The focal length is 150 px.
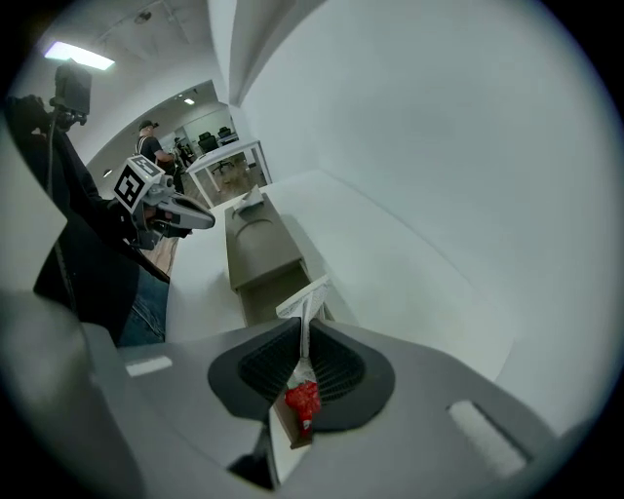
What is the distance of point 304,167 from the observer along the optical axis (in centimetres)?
72.5

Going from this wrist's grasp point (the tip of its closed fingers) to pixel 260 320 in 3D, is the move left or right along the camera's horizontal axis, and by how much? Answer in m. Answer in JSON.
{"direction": "left", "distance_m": 0.073}

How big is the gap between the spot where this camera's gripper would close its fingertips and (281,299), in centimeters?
14.4

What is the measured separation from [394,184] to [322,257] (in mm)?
240

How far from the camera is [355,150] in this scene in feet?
1.177

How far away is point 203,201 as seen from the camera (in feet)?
7.605

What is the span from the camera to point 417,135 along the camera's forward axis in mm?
194

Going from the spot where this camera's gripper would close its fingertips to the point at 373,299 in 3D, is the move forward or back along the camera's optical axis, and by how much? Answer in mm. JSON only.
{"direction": "forward", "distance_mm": 119}

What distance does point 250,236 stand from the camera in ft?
0.863

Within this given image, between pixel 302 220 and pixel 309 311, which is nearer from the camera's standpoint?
pixel 309 311

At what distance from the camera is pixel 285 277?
26.4 centimetres

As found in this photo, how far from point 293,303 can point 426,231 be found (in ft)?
1.050

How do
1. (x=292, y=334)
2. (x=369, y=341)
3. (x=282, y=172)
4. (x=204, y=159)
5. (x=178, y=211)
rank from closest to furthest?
1. (x=369, y=341)
2. (x=292, y=334)
3. (x=178, y=211)
4. (x=282, y=172)
5. (x=204, y=159)

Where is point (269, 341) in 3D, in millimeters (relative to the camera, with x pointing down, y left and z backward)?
(54, 23, -74)

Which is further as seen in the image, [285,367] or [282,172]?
[282,172]

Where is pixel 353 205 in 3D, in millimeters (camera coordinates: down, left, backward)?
(-116, -121, -390)

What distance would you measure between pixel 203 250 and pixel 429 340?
0.529 metres

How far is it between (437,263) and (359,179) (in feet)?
1.004

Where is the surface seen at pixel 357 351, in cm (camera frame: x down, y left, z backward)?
(5.1, -2.3, -6.2)

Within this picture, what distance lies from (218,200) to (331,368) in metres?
2.777

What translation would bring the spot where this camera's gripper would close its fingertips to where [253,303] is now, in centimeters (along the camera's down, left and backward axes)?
(4.6, 9.2, -13.1)

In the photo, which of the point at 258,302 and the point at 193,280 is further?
the point at 193,280

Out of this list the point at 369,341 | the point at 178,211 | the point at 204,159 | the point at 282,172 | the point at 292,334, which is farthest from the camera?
the point at 204,159

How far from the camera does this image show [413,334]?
0.581 ft

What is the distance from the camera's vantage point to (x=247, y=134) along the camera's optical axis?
7.086 ft

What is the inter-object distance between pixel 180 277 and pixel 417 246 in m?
0.571

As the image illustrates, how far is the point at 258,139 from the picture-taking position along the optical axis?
1.542m
